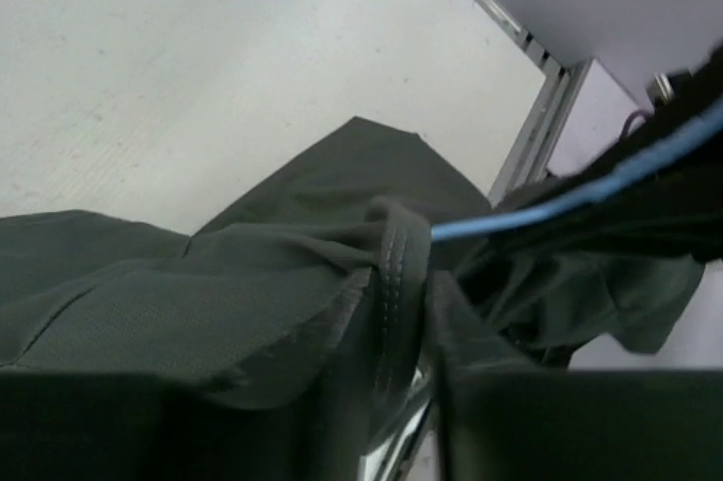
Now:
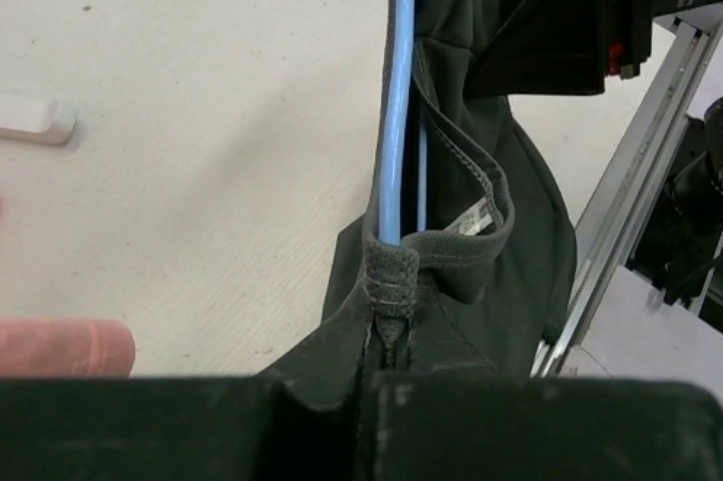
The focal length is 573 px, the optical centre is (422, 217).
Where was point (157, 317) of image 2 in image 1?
out of view
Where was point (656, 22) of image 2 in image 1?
[528, 54]
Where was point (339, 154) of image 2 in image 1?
[176, 203]
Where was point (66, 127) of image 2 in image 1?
out of view
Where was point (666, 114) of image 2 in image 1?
[528, 158]
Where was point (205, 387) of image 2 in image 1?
on the gripper
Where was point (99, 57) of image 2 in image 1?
out of view
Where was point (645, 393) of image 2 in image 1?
on the gripper
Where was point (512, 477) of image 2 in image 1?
on the gripper
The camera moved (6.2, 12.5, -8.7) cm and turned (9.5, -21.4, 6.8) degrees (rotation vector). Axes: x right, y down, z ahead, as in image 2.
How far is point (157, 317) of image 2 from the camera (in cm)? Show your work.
In image 1: out of view, so can't triangulate
Depth ≈ 41.9 cm
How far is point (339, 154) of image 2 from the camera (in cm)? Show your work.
In image 1: (176, 203)
Lens distortion: small
With the camera's turn undone = (176, 203) rotated by (-9.5, 21.4, -6.8) degrees = (408, 312)
Parallax in y = 312 − 154 = 158 px
Pixels from centre = 312 − 217 = 95 px
Depth = (focal length × move down − pixels from centre × move ahead) ÷ parallax = (573 × 12.5 − 95 × (-8.7)) ÷ 158 = (7162.5 − (-826.5)) ÷ 158 = 7989 ÷ 158 = 50.6 cm
